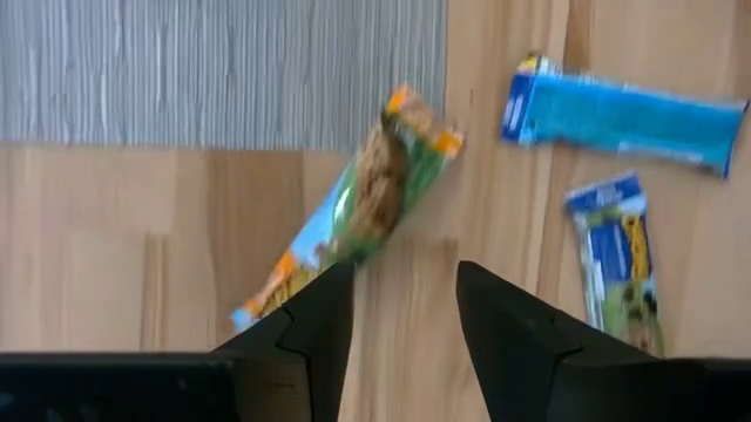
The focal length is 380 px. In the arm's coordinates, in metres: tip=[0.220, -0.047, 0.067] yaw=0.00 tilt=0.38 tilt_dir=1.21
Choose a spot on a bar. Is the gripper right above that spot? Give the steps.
Bar: at (351, 211)
Where the gripper would land: (379, 255)
Gap right in the picture: about -0.014 m
Gap up in the picture: about 0.021 m
Picture right, in the arm's axes = (cos(yaw), sin(yaw)) = (cos(0.00), sin(0.00)) = (1.000, 0.000)
Picture up, in the arm's axes = (-sin(yaw), cos(yaw)) = (0.000, 1.000)
Move = gap right * picture right + gap up * picture up = -0.014 * (1.000, 0.000) + 0.021 * (0.000, 1.000) = (-0.014, 0.021) m
New position = tip + move = (0.220, -0.047) + (-0.014, 0.021) = (0.206, -0.026) m
Distance to move = sqrt((-0.014)^2 + 0.021^2) = 0.025 m
Lined up (within 0.02 m)? 0.025 >= 0.02, so no
